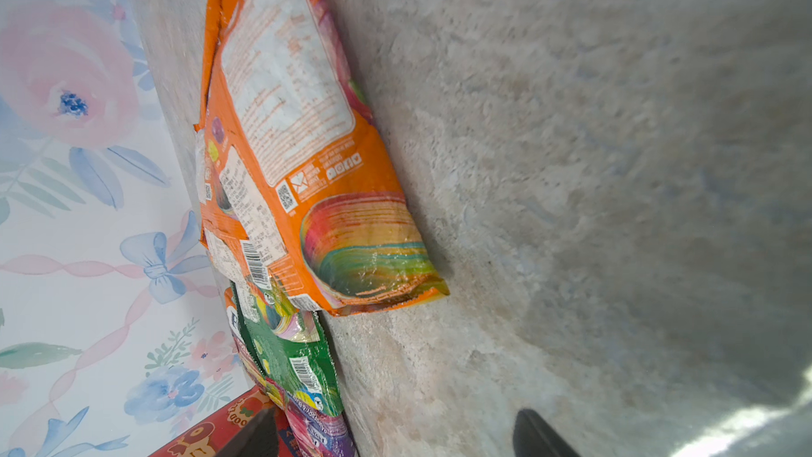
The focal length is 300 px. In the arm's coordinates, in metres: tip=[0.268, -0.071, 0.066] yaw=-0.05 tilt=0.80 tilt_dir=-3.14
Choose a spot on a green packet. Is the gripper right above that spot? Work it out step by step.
Green packet: at (295, 363)
Spot straight below the gripper: (487, 333)
Gap right in the picture: about -0.140 m
Gap up in the picture: about -0.102 m
Picture right, in the arm's axes = (cos(yaw), sin(yaw)) = (cos(-0.05), sin(-0.05)) = (0.999, -0.050)
Picture up, in the arm's axes = (-sin(yaw), cos(yaw)) = (0.050, 0.999)
Move = gap right * picture right + gap up * picture up = -0.140 * (0.999, -0.050) + (-0.102) * (0.050, 0.999) = (-0.145, -0.095) m
Target = tip + move = (0.268, -0.071) + (-0.145, -0.095) = (0.123, -0.166) m
Distance to move = sqrt((-0.145)^2 + (-0.095)^2) = 0.173 m
Lined up (within 0.02 m)? 0.173 >= 0.02, so no
